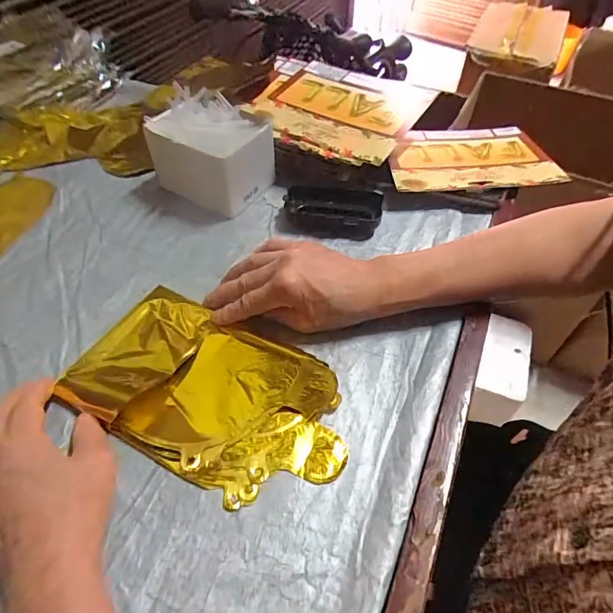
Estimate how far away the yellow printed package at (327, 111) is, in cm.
53.4
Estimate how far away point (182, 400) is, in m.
0.34
